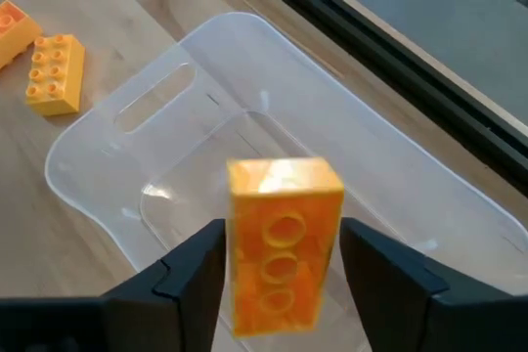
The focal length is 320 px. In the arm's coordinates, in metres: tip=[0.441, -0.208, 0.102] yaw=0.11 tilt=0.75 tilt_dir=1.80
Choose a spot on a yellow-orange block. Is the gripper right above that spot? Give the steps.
Yellow-orange block: at (286, 243)
Spot straight below the gripper: (285, 230)
Gap right in the image ≈ 0.000 m
Gap up in the image ≈ -0.006 m
Image right, in the arm's axes = (cos(yaw), sin(yaw)) = (cos(0.11), sin(0.11)) = (0.994, 0.110)
Image up, in the arm's axes = (-sin(yaw), cos(yaw)) = (-0.110, 0.994)
Move = gap right × image right + gap up × image up = 0.000 × (0.994, 0.110) + (-0.006) × (-0.110, 0.994) = (0.001, -0.006) m
Target = tip + move = (0.441, -0.208) + (0.001, -0.006) = (0.442, -0.214) m
Distance to move = √(0.001² + (-0.006)²) = 0.006 m
Lined up (within 0.02 m)? 0.006 < 0.02, so yes
